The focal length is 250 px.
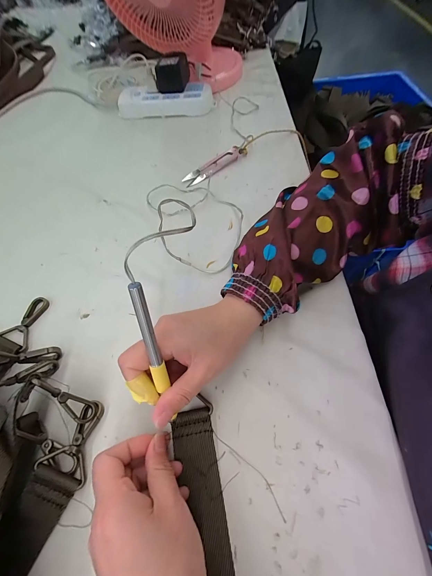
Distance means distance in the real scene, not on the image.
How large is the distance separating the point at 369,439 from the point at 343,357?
0.068 m

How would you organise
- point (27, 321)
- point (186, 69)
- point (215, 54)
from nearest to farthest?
1. point (27, 321)
2. point (186, 69)
3. point (215, 54)

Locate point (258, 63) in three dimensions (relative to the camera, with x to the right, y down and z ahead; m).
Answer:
(0.099, -0.519, 0.574)

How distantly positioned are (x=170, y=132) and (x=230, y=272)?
407 millimetres

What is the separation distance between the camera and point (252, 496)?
198mm

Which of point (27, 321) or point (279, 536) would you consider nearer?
point (279, 536)

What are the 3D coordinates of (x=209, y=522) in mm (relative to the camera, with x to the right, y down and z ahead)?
(-5, 182, 192)

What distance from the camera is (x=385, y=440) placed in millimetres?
205

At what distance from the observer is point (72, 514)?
202mm

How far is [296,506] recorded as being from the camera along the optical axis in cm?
19.4

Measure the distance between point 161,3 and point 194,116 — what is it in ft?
0.567

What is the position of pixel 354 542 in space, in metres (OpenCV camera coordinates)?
(0.101, 0.185, 0.180)

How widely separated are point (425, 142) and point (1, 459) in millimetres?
431

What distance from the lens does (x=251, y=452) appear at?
21.3 centimetres

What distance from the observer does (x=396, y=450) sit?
0.199 metres

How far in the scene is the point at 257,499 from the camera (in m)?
0.197

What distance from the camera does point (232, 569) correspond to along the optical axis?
17.9 cm

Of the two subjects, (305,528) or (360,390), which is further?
(360,390)

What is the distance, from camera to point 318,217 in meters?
0.252

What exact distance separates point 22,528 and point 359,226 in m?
0.376

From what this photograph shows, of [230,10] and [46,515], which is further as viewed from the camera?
[230,10]

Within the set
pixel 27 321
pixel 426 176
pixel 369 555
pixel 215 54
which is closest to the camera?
pixel 369 555

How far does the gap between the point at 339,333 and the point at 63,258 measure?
35.5cm
